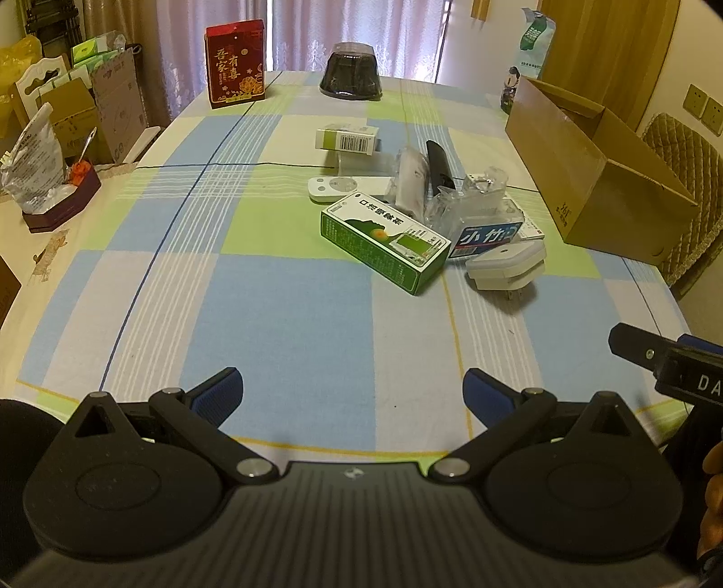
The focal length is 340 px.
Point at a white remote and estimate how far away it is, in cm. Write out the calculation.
Location: (325, 188)
Opposite edges: (308, 189), (388, 189)
Size in pixels = 388 - 308 = 80 px
Actual size: about 9.1 cm
Depth = focal length * actual size / size in pixels = 340 * 9.1 / 80 = 38.7 cm
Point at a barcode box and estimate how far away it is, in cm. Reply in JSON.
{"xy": [337, 137], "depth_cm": 36.8}
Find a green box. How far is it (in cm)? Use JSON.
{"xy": [385, 239], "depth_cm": 29.3}
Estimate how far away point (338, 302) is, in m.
0.284
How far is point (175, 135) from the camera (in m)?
0.463
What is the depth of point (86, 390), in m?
0.201
